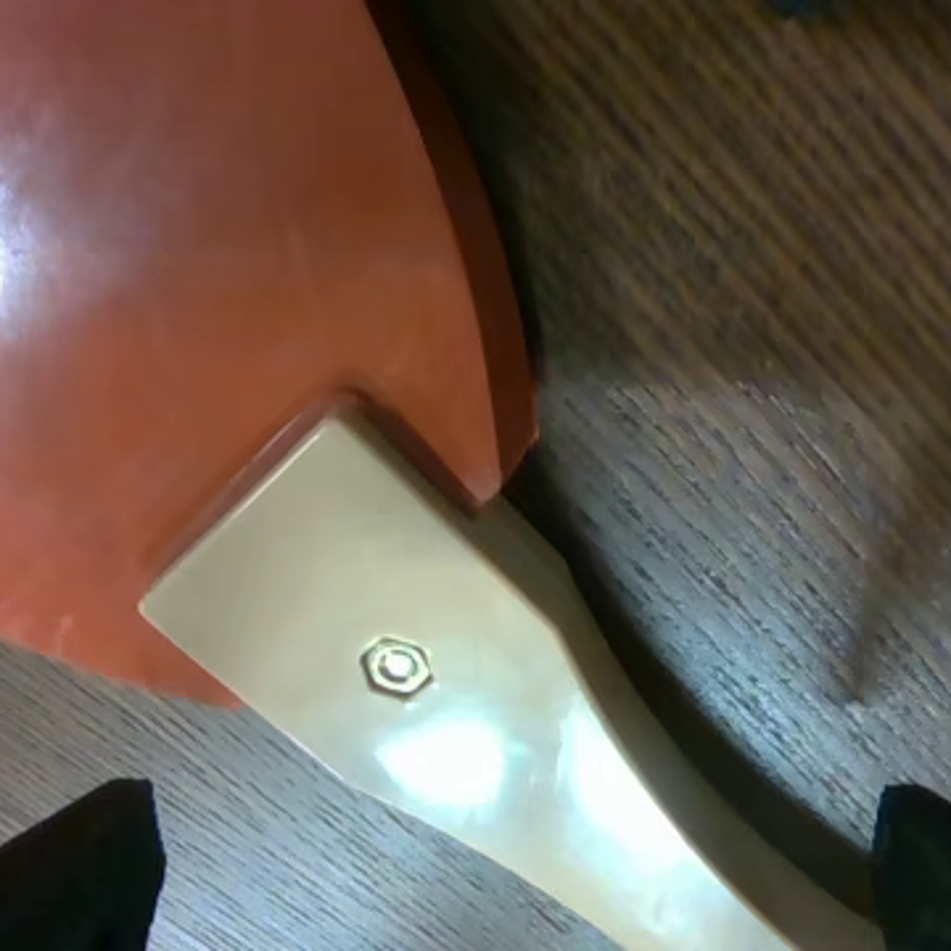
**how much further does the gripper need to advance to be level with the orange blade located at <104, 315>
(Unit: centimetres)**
0.7

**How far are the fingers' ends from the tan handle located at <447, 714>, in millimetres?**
12

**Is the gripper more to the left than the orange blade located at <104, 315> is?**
no

